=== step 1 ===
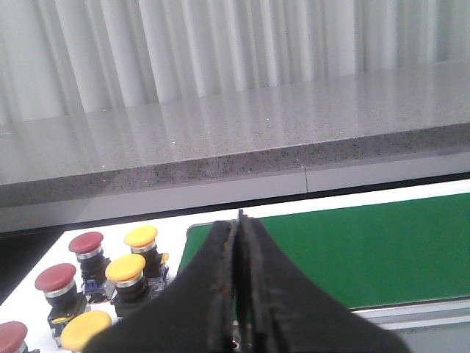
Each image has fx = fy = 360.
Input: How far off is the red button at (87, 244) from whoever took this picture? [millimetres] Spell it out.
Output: Four hundred eleven millimetres.
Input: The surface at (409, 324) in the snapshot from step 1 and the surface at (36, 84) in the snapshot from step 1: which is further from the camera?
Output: The surface at (36, 84) in the snapshot from step 1.
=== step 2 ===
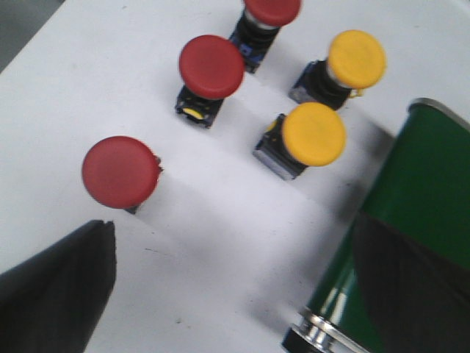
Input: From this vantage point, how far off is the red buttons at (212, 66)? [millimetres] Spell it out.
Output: Two hundred six millimetres.
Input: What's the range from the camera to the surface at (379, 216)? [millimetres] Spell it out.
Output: Two hundred seventeen millimetres.
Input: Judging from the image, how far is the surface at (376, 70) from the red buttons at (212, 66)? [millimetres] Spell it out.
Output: One hundred three millimetres.
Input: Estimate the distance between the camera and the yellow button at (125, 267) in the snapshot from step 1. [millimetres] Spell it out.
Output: Three hundred fifty-seven millimetres.
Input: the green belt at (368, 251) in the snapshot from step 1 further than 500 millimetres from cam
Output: No.
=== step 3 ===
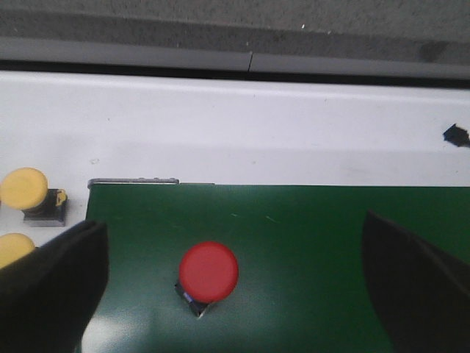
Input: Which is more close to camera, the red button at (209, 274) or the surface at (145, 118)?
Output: The red button at (209, 274).
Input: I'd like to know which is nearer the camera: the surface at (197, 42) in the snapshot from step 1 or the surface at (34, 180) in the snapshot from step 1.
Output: The surface at (34, 180) in the snapshot from step 1.
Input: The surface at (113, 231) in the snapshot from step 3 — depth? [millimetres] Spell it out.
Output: Three hundred seven millimetres.
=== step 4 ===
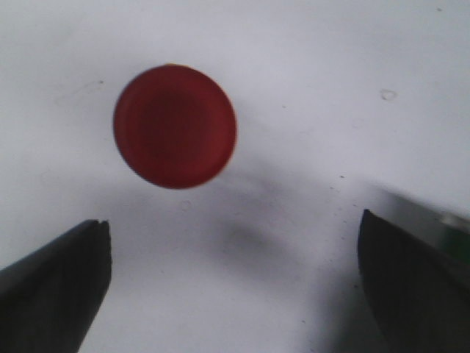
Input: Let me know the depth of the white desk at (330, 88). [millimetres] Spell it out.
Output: One hundred ninety-three millimetres.
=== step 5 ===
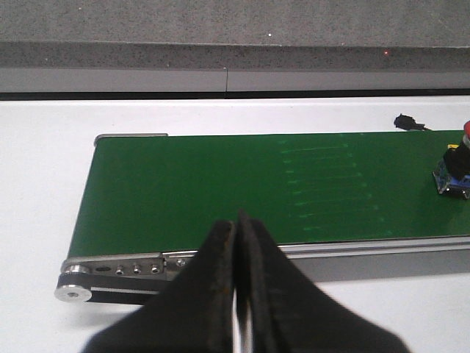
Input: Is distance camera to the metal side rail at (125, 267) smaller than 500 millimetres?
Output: Yes.
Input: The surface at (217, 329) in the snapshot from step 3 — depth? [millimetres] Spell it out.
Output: Two hundred eighty-five millimetres.
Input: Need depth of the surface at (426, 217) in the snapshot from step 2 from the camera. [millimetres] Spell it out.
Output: Two hundred twenty-one millimetres.
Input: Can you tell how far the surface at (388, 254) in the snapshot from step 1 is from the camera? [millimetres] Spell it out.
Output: Three hundred twenty-two millimetres.
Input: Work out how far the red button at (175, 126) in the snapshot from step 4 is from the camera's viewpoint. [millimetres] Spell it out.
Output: One hundred nine millimetres.
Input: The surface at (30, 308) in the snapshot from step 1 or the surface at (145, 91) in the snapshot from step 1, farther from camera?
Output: The surface at (145, 91) in the snapshot from step 1.
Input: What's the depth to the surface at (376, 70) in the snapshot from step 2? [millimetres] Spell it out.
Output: Two hundred twenty-six millimetres.
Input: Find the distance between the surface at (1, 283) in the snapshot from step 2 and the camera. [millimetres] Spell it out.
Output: Seventy-four millimetres.
